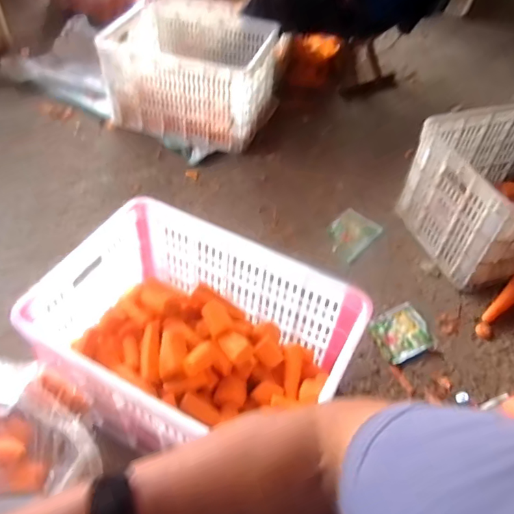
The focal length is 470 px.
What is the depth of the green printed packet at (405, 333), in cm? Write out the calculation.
Endpoints: (389, 309), (413, 358)
Actual span: about 12.9 cm
Span in pixels = sqrt((413 - 389)^2 + (358 - 309)^2) = 55 px
Depth = focal length * actual span / span in pixels = 470 * 12.9 / 55 = 110.2 cm
